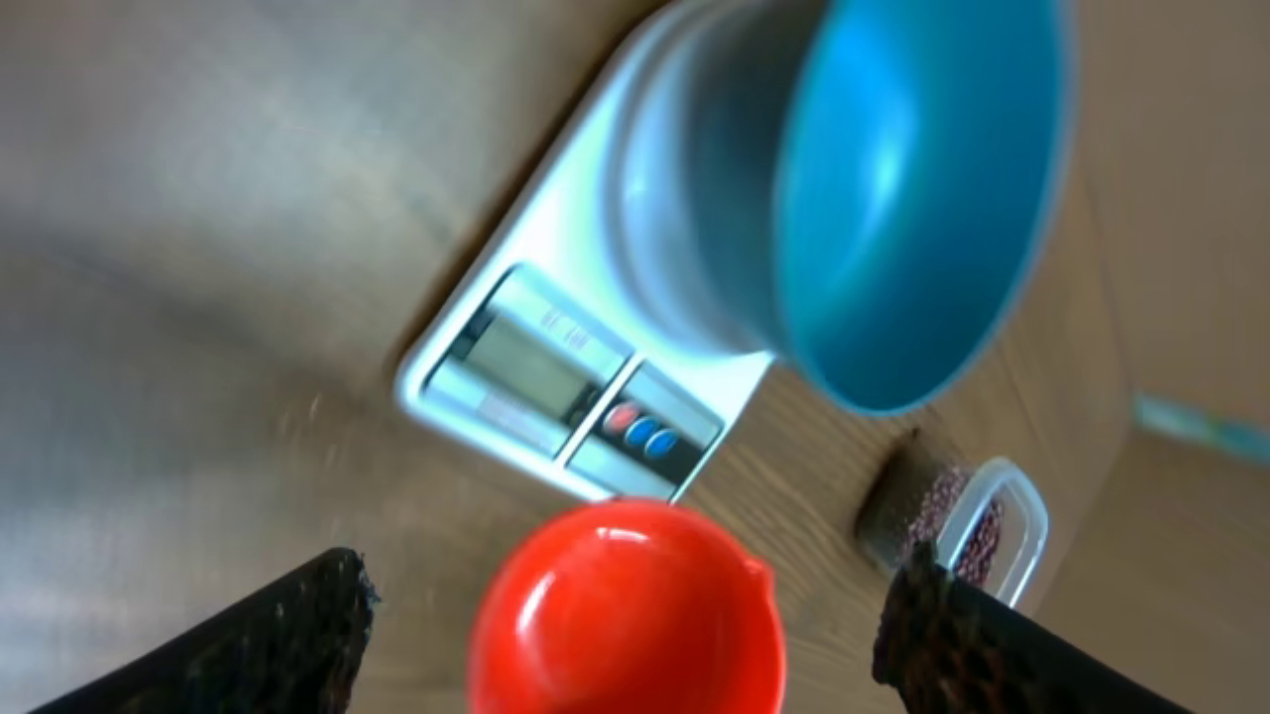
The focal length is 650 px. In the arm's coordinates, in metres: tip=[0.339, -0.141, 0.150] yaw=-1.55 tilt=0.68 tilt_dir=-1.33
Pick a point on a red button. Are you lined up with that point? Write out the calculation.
Red button: at (620, 417)
Where the gripper would land if lowered straight down: (337, 341)
Offset right in the image ~ 0.101 m
Offset up in the image ~ -0.047 m
Image right, in the arm's axes = (cos(yaw), sin(yaw)) = (cos(-1.55), sin(-1.55)) = (0.021, -1.000)
Image up, in the arm's axes = (-sin(yaw), cos(yaw)) = (1.000, 0.021)
Move = offset right * image right + offset up * image up = 0.101 * (0.021, -1.000) + (-0.047) * (1.000, 0.021) = (-0.045, -0.102) m
Goal = tip + move = (0.339, -0.141) + (-0.045, -0.102) = (0.294, -0.243) m
Length of the move = sqrt((-0.045)**2 + (-0.102)**2) = 0.111 m
Lined up (within 0.02 m)? 0.111 >= 0.02, so no
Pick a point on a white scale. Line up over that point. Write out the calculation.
White scale: at (584, 365)
Where the gripper would land if lowered straight down: (337, 341)
Offset right in the image ~ 0.083 m
Offset up in the image ~ -0.020 m
Image right, in the arm's axes = (cos(yaw), sin(yaw)) = (cos(-1.55), sin(-1.55)) = (0.021, -1.000)
Image up, in the arm's axes = (-sin(yaw), cos(yaw)) = (1.000, 0.021)
Move = offset right * image right + offset up * image up = 0.083 * (0.021, -1.000) + (-0.020) * (1.000, 0.021) = (-0.018, -0.083) m
Goal = tip + move = (0.339, -0.141) + (-0.018, -0.083) = (0.321, -0.224) m
Length of the move = sqrt((-0.018)**2 + (-0.083)**2) = 0.085 m
Lined up before moving (within 0.02 m)? 0.085 >= 0.02, so no
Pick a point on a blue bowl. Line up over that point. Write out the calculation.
Blue bowl: at (880, 129)
Where the gripper would land if lowered straight down: (337, 341)
Offset right in the image ~ 0.217 m
Offset up in the image ~ 0.071 m
Image right, in the arm's axes = (cos(yaw), sin(yaw)) = (cos(-1.55), sin(-1.55)) = (0.021, -1.000)
Image up, in the arm's axes = (-sin(yaw), cos(yaw)) = (1.000, 0.021)
Move = offset right * image right + offset up * image up = 0.217 * (0.021, -1.000) + 0.071 * (1.000, 0.021) = (0.076, -0.216) m
Goal = tip + move = (0.339, -0.141) + (0.076, -0.216) = (0.415, -0.357) m
Length of the move = sqrt(0.076**2 + (-0.216)**2) = 0.229 m
Lined up before moving (within 0.02 m)? 0.229 >= 0.02, so no
